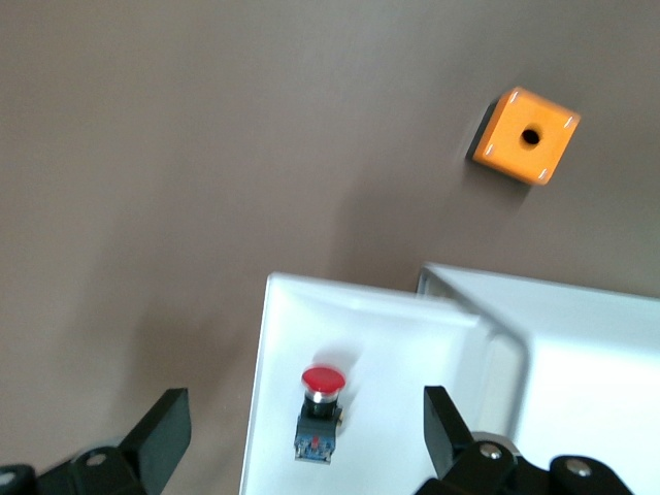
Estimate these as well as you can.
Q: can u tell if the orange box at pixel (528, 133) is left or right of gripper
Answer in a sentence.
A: Relative to my fingers, the orange box at pixel (528, 133) is on my right.
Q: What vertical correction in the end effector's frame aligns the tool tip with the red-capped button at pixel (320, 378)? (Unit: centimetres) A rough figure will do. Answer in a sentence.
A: For the arm to point straight at the red-capped button at pixel (320, 378), its up/down shift in the gripper's own frame is 7 cm down.
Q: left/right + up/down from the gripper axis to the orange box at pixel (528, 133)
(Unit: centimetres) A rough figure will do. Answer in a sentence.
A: The sideways and vertical offset from the gripper's axis to the orange box at pixel (528, 133) is 22 cm right and 15 cm up.
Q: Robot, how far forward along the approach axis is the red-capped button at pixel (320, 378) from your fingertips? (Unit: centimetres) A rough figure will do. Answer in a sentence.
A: Along where the gripper points, the separation between its tips and the red-capped button at pixel (320, 378) is 17 cm.
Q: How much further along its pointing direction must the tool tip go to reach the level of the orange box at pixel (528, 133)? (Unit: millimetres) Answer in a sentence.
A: In the gripper's forward direction, the gap from the tips to the orange box at pixel (528, 133) measures 277 mm.
